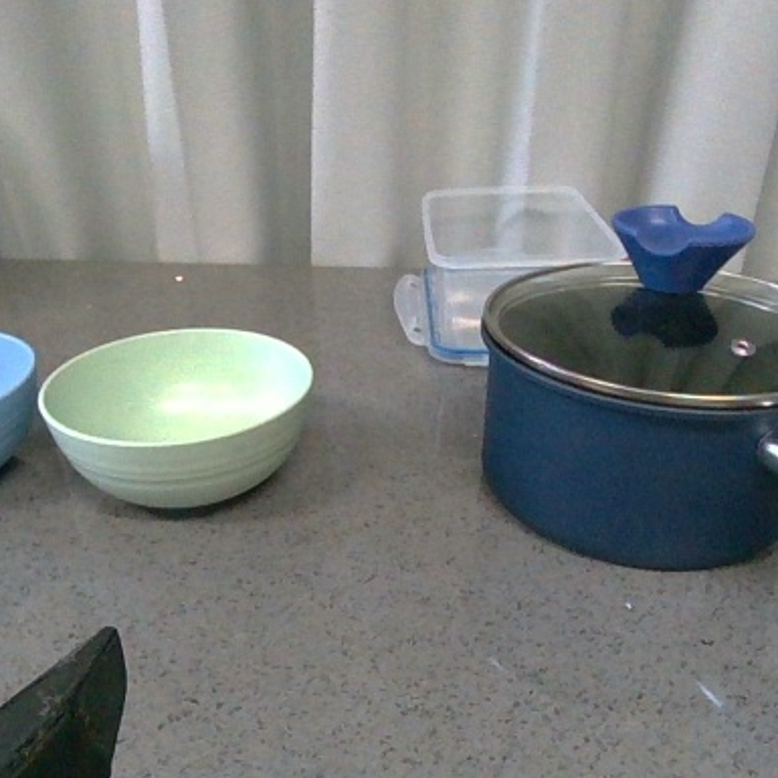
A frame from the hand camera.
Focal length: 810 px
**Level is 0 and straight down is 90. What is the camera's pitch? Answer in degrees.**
25

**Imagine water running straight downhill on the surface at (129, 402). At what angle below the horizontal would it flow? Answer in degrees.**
61

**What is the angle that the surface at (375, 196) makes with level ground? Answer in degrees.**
88

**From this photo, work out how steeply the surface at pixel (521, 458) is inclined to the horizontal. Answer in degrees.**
88

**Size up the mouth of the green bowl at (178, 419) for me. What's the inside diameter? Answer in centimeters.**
12.8

